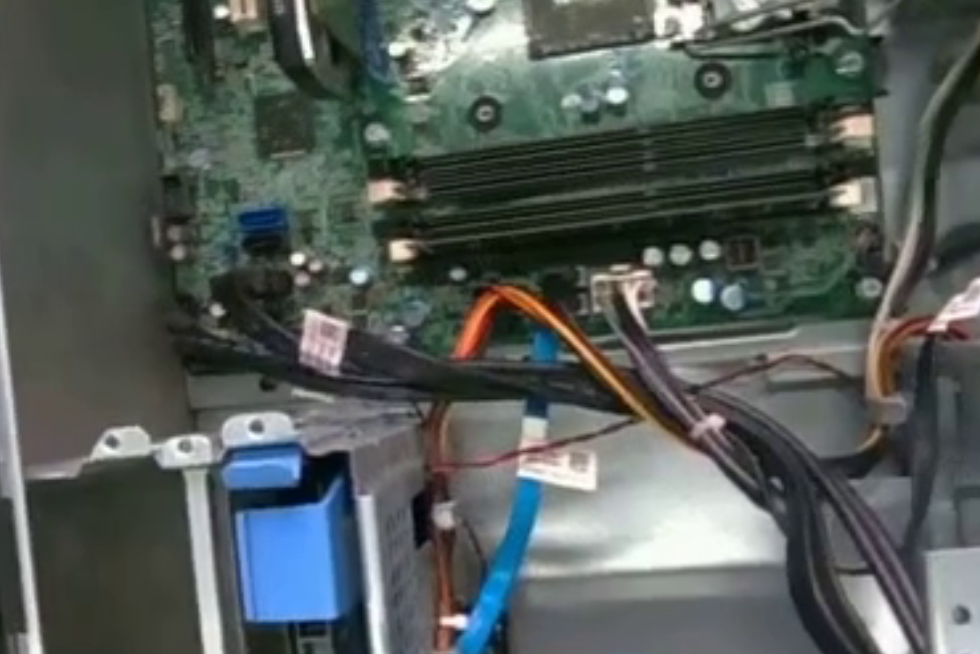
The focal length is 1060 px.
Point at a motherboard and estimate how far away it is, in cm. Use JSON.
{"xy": [504, 19], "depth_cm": 36.0}
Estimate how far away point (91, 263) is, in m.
0.320
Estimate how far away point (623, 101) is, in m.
0.349
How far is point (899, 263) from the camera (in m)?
0.329
